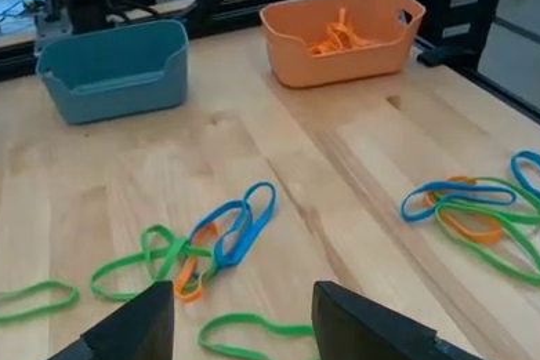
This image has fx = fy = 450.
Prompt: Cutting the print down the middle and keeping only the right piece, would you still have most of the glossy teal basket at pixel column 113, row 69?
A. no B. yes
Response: A

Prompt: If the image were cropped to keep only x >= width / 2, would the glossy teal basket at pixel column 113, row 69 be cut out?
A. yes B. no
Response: A

